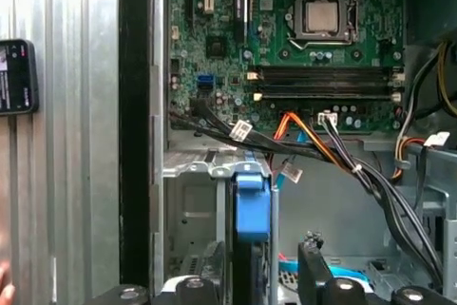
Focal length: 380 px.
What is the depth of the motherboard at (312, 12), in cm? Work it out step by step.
Actual size ≈ 24.4 cm
Opposite edges: (169, 11), (403, 13)
Size in the image = sqrt((403 - 169)^2 + (13 - 11)^2) = 234 px
Depth = focal length * actual size / size in the image = 380 * 24.4 / 234 = 39.6 cm
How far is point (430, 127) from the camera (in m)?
0.403
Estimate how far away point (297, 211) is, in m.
0.414
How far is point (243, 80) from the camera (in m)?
0.390
